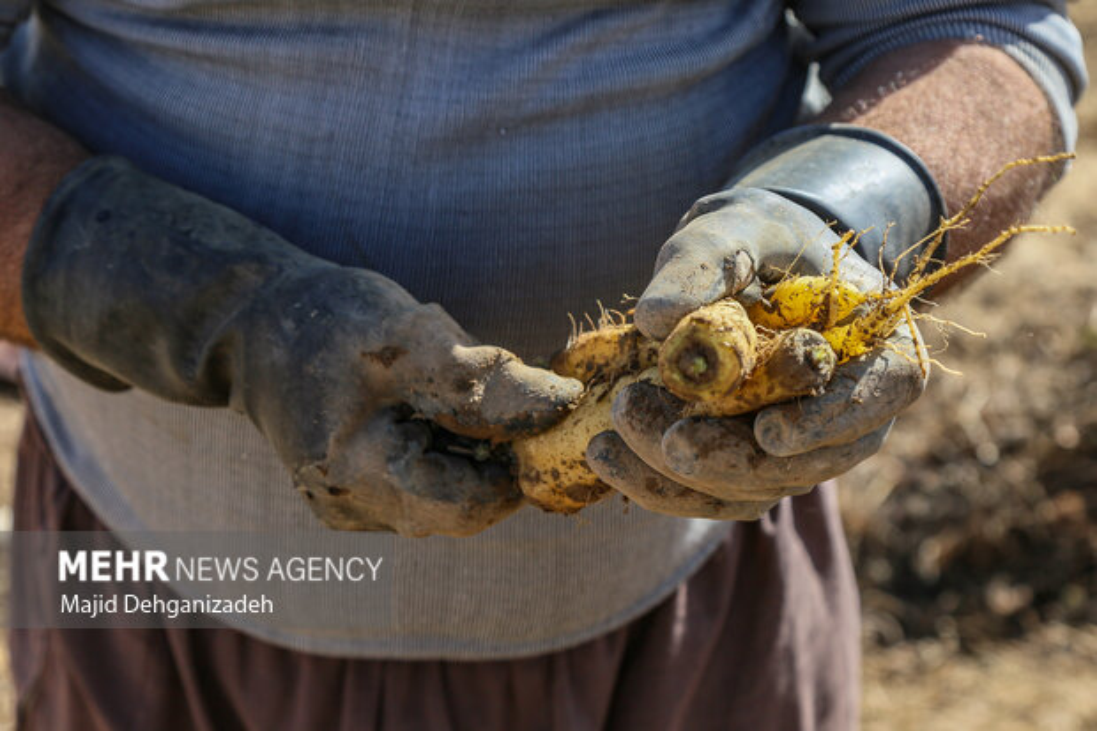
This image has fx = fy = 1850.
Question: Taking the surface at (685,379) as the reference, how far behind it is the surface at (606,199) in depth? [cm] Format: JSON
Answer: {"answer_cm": 15.4}

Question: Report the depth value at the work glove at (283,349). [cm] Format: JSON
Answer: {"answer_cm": 87.0}

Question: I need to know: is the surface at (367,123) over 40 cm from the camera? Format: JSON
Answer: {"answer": true}

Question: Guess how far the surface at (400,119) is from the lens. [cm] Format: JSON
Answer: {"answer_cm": 93.5}

